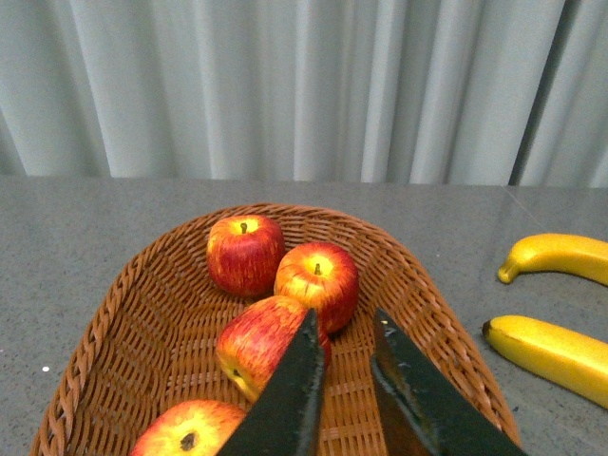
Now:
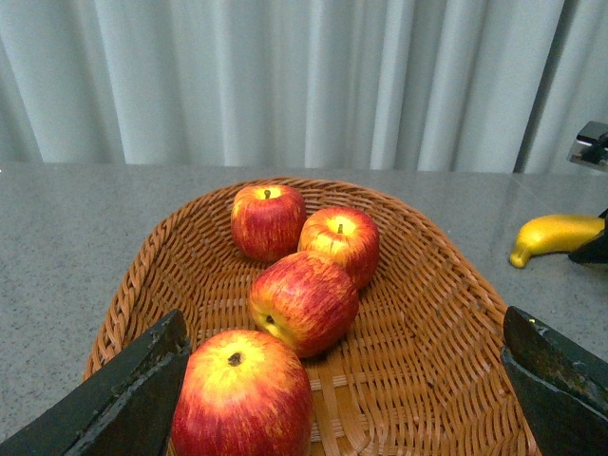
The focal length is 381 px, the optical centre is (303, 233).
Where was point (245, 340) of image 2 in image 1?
[201, 416]
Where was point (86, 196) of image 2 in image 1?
[68, 215]
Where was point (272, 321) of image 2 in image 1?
[239, 375]
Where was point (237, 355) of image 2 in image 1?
[191, 437]
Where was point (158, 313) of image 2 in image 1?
[123, 365]
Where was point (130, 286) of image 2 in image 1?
[92, 340]
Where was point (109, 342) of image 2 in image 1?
[61, 412]
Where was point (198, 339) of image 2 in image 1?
[167, 387]
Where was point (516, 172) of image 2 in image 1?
[511, 184]
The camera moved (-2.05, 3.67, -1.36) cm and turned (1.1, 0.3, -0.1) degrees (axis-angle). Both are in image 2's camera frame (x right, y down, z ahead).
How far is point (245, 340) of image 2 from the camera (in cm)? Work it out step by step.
Match in image 1: (201, 416)
Lens distortion: small
Without the rotation = (201, 416) rotated by (-1.1, -0.3, 0.1) degrees = (198, 425)
Parallax in y = 425 − 340 = 85 px
Pixels from centre = 425 − 233 = 192 px
Depth = (focal length × move down − pixels from centre × move ahead) ÷ parallax = (381 × 3.67 − 192 × (-1.36)) ÷ 85 = (1398.27 − (-261.12)) ÷ 85 = 1659.39 ÷ 85 = 19.5 cm
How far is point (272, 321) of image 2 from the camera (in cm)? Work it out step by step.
Match in image 1: (239, 375)
Lens distortion: small
Without the rotation = (239, 375) rotated by (-1.1, -0.3, 0.1) degrees = (236, 383)
Parallax in y = 383 − 321 = 62 px
Pixels from centre = 383 − 233 = 150 px
Depth = (focal length × move down − pixels from centre × move ahead) ÷ parallax = (381 × 3.67 − 150 × (-1.36)) ÷ 62 = (1398.27 − (-204)) ÷ 62 = 1602.27 ÷ 62 = 25.8 cm
